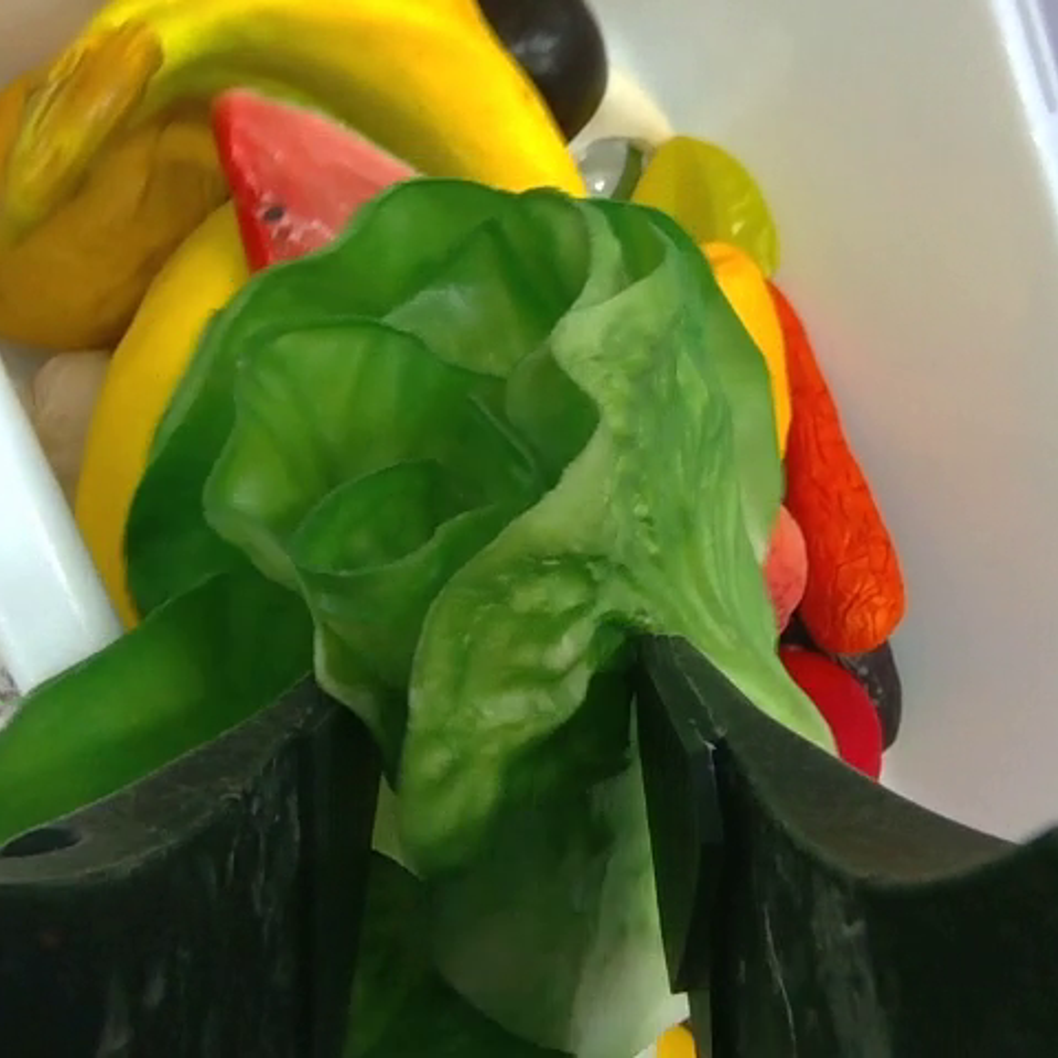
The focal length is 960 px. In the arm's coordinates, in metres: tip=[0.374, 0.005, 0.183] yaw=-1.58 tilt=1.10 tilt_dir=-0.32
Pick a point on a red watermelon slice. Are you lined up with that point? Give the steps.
Red watermelon slice: pixel (307, 170)
Going straight down, the gripper lands at: (514, 653)
Offset right in the picture ≈ -0.018 m
Offset up in the picture ≈ 0.105 m
Picture right, in the arm's axes = (cos(yaw), sin(yaw)) = (cos(-1.58), sin(-1.58)) = (-0.009, -1.000)
Picture up, in the arm's axes = (-sin(yaw), cos(yaw)) = (1.000, -0.009)
Move = offset right · picture right + offset up · picture up = -0.018 · (-0.009, -1.000) + 0.105 · (1.000, -0.009) = (0.105, 0.017) m
Target = tip + move = (0.374, 0.005) + (0.105, 0.017) = (0.479, 0.022) m
Length of the move = √(0.105² + 0.017²) = 0.106 m
Lined up (within 0.02 m)? 0.106 ≥ 0.02, so no
